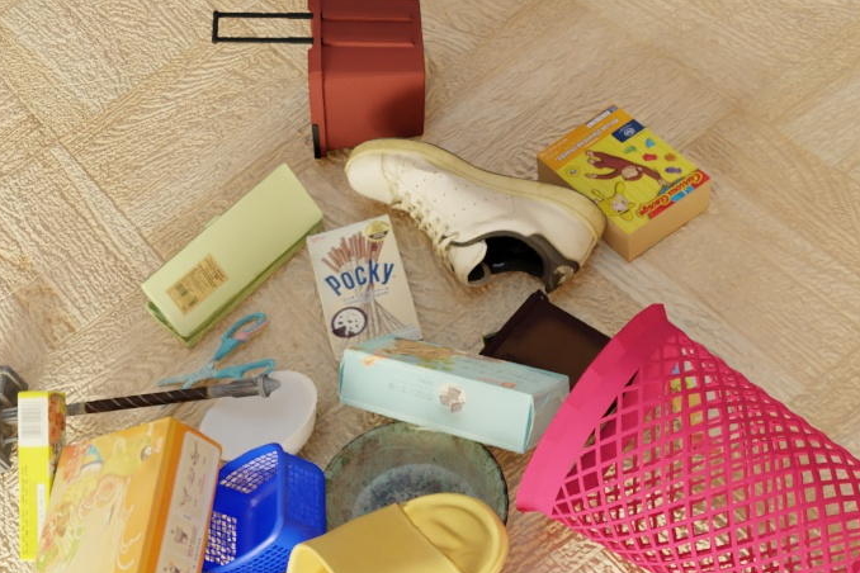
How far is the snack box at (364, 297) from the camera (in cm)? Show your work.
Edges: (344, 225), (376, 337)
Physical span parallel to the image plane ≈ 10.7 cm
Apparent span = √((376 − 344)² + (337 − 225)²) = 116 px
Focal length ≈ 1160 px
Depth = focal length × physical span ÷ apparent span = 1160 × 10.7 ÷ 116 = 107.0 cm
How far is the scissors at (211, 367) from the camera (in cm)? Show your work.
Edges: (157, 383), (274, 361)
Physical span parallel to the image plane ≈ 10.9 cm
Apparent span = √((274 − 157)² + (383 − 361)²) = 119 px
Depth = focal length × physical span ÷ apparent span = 1160 × 10.9 ÷ 119 = 106.3 cm
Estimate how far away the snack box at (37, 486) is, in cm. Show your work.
Edges: (41, 391), (33, 560)
Physical span parallel to the image plane ≈ 14.7 cm
Apparent span = √((41 − 33)² + (560 − 391)²) = 169 px
Depth = focal length × physical span ÷ apparent span = 1160 × 14.7 ÷ 169 = 100.9 cm
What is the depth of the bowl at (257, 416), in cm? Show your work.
Edges: (198, 425), (314, 424)
Physical span parallel to the image plane ≈ 10.1 cm
Apparent span = √((314 − 198)² + (425 − 424)²) = 116 px
Depth = focal length × physical span ÷ apparent span = 1160 × 10.1 ÷ 116 = 101.0 cm
